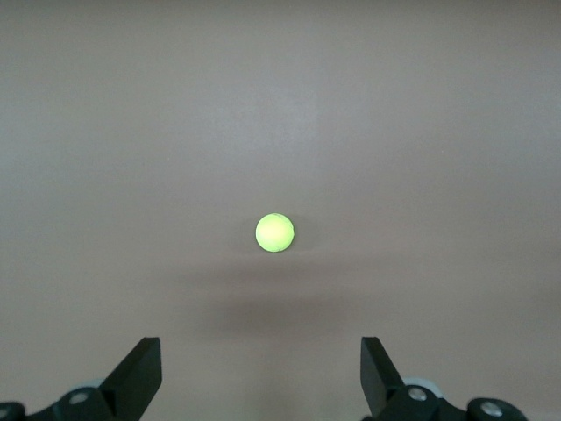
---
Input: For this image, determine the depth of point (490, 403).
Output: 9.7 cm
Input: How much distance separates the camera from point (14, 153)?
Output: 57.5 cm
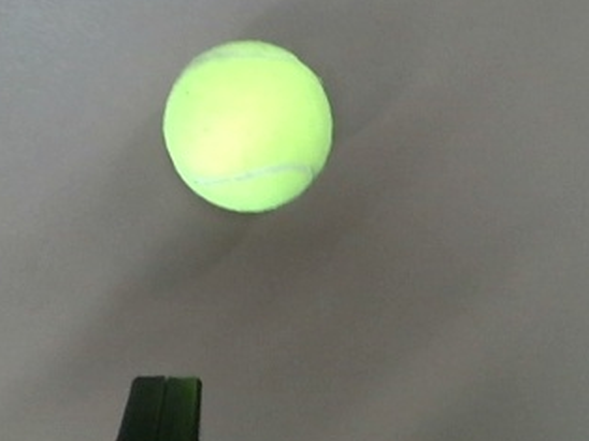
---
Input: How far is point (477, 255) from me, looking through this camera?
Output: 36.2 cm
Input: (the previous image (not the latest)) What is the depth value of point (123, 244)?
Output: 59.6 cm
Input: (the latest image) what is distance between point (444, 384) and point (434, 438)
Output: 2.9 cm
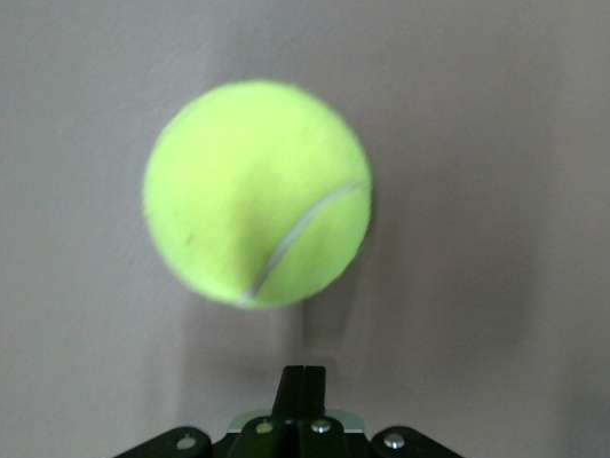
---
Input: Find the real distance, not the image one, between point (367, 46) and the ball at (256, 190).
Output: 7.3 cm
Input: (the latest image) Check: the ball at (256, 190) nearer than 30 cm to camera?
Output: yes
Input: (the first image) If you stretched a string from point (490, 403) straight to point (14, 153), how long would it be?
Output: 72.3 cm
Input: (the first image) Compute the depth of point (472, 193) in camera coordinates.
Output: 58.9 cm
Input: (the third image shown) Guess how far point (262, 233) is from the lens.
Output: 12.6 cm
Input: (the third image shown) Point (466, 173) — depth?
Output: 16.5 cm
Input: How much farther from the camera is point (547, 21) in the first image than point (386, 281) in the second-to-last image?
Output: 21.6 cm
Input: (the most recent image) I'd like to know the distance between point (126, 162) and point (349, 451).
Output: 12.0 cm
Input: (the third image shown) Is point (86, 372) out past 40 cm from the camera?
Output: no
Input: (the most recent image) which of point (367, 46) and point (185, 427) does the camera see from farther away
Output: point (367, 46)
